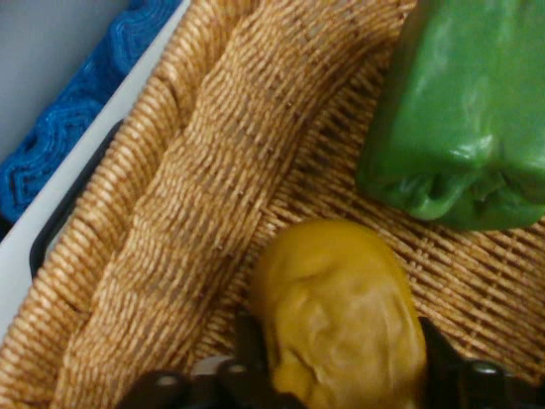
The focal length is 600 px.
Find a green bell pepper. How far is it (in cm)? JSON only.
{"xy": [473, 108], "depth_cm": 18.1}
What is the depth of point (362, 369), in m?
0.153
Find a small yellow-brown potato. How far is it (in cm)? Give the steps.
Pixel: (341, 322)
Opposite edges: (267, 357), (417, 316)
Apparent size = sqrt((417 - 267)^2 + (357 - 316)^2) = 156 px
Actual size: about 4.1 cm
Depth = focal length * actual size / apparent size = 600 * 4.1 / 156 = 15.8 cm
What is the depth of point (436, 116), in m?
0.183
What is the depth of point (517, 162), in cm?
18.1
